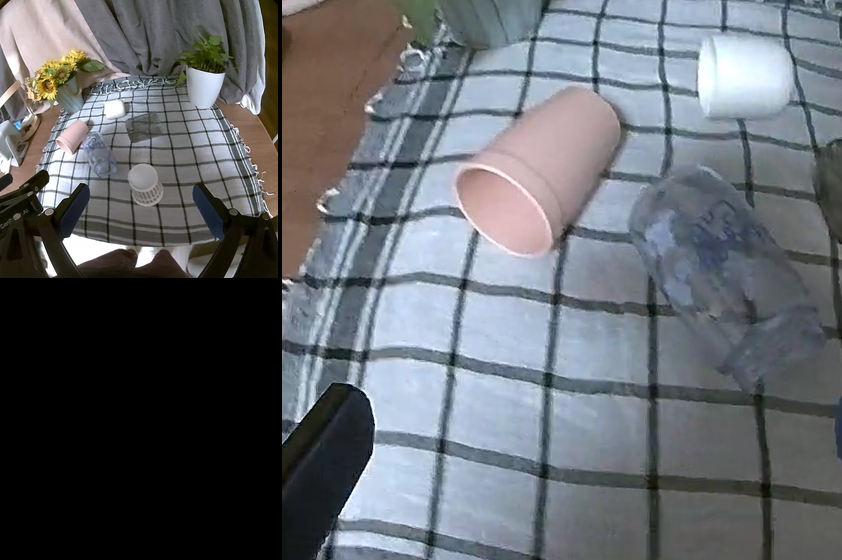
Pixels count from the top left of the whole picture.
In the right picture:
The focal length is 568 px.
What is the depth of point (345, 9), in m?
0.591
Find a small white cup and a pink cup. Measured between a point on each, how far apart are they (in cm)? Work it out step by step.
Small white cup: pixel (745, 77), depth ≈ 39.2 cm
Pink cup: pixel (539, 184), depth ≈ 31.9 cm
Offset across the image ≈ 16.2 cm
Depth offset = 39.2 − 31.9 = 7.3 cm
Total distance = √(offset across the image² + depth offset²) = √(16.2² + 7.3²) = 17.8 cm
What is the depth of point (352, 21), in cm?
57.4
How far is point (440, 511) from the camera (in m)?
0.268
